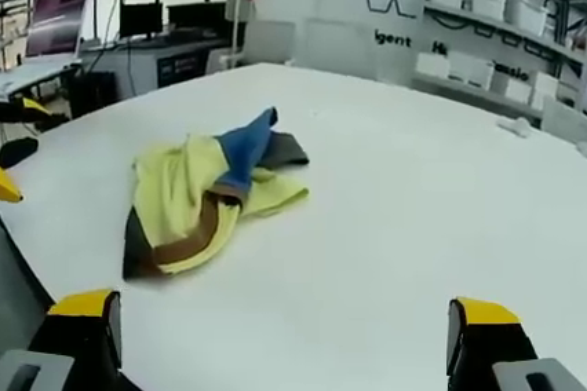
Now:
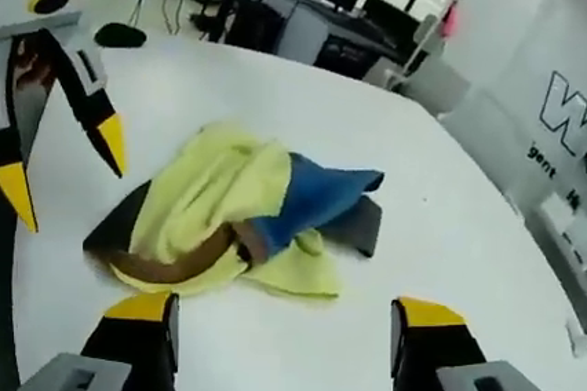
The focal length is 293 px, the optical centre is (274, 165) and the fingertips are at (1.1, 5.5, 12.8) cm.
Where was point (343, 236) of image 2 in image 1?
[278, 160]
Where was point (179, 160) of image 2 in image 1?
[140, 184]
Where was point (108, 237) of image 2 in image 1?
[136, 256]
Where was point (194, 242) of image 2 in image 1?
[195, 217]
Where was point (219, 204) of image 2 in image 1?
[190, 185]
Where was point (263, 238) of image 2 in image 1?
[234, 185]
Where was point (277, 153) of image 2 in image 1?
[199, 138]
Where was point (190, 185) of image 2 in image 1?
[162, 188]
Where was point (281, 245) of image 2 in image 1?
[248, 184]
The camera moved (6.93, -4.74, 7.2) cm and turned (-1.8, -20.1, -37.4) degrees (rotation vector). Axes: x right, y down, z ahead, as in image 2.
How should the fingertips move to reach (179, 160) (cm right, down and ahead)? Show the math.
Match in image 1: (140, 184)
Lens distortion: too large to triangulate
Depth by eye ≈ 27.9 cm
Right of the camera ≈ -9.4 cm
Down from the camera ≈ -0.5 cm
Offset = (right, down, depth) - fingertips = (-9.4, -0.5, 27.9) - (1.1, 5.5, 12.8) = (-10.5, -6.0, 15.1) cm
Between the fingers? no
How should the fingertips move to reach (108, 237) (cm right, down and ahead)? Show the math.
Match in image 1: (136, 256)
Lens distortion: large, but it mostly cancels out here
Without the rotation = (136, 256) rotated by (1.8, 20.1, 37.4) degrees = (222, 177)
Disparity in x = 222 - 108 = 114 px
Pixels from centre = 222 - 274 = -52 px
Depth = (focal length · move right - pixels from centre · move ahead) / disparity = (293 · 6.93 - (-52) · 7.2) / 114 = (2030.49 - (-374.4)) / 114 = 2404.89 / 114 = 21.1 cm
Right of the camera ≈ -14.0 cm
Down from the camera ≈ 6.0 cm
Offset = (right, down, depth) - fingertips = (-14.0, 6.0, 21.1) - (1.1, 5.5, 12.8) = (-15.1, 0.5, 8.3) cm
Between the fingers? no
